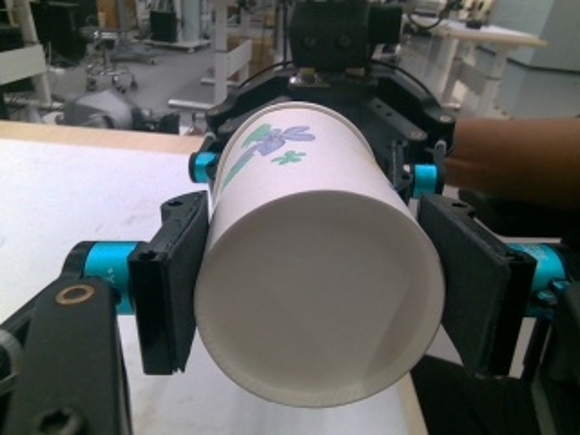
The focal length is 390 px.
For this photo, is the spot at (122, 305) or the spot at (493, 140) closer to the camera? Tell me briefly.
=> The spot at (122, 305).
For this photo, is the spot at (136, 118) or the spot at (66, 182) closer to the camera? Tell me briefly.
=> The spot at (66, 182).
For this photo, is the spot at (252, 410) or the spot at (154, 180) closer to the camera? Tell me briefly.
=> The spot at (252, 410).
The spot at (524, 287): less than 90 mm from camera?
=> yes
Quick check: how far is the spot at (66, 182) from the spot at (136, 118)? I need it in millimetres. A rough figure will do. Tell me briefly.
=> About 1633 mm, straight-line.
